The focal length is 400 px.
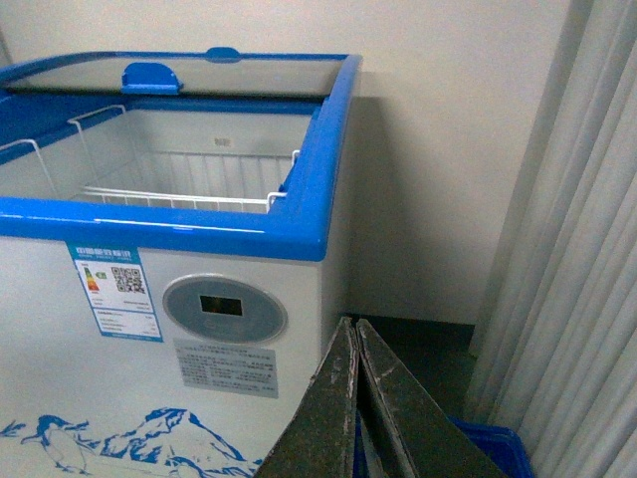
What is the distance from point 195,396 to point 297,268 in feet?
0.72

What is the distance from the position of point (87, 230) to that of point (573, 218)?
0.62 metres

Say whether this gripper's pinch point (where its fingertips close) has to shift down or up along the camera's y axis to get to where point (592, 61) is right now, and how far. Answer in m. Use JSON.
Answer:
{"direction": "up", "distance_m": 0.271}

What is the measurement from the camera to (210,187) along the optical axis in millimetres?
969

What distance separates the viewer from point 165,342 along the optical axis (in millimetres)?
385

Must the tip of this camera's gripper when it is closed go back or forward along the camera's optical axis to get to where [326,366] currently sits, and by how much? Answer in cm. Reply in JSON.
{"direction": "back", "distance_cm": 2.2}

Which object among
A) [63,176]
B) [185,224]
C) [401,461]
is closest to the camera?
[401,461]

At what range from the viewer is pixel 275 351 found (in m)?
0.37

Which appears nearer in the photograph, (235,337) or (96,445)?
(235,337)

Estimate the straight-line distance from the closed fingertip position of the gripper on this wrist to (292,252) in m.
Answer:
0.20

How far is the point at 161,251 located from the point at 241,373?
15.0cm

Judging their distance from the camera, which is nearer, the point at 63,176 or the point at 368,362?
the point at 368,362

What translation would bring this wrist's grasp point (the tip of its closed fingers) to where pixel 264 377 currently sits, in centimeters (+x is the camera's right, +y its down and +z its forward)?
(-6.2, 11.0, 29.0)

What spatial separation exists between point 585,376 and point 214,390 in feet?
1.63

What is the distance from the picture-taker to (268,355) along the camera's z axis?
37.1cm

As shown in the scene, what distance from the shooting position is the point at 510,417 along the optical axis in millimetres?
797

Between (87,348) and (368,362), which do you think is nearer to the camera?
(368,362)

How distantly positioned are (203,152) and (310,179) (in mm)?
635

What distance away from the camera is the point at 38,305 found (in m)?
0.39

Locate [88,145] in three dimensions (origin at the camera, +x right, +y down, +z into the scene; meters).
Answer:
(-0.436, -0.185, 0.742)

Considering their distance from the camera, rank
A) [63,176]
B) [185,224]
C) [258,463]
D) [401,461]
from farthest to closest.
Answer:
[63,176] > [258,463] > [185,224] > [401,461]

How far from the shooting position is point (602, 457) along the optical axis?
0.50m

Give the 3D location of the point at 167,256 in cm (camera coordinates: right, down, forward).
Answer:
(-12.4, 1.0, 32.5)

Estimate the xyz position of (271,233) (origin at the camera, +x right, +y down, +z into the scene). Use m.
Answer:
(-0.036, -0.008, 0.300)

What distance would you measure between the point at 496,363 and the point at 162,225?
835 millimetres

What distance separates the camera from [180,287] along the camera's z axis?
1.116ft

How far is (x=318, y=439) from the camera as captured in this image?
6.2 cm
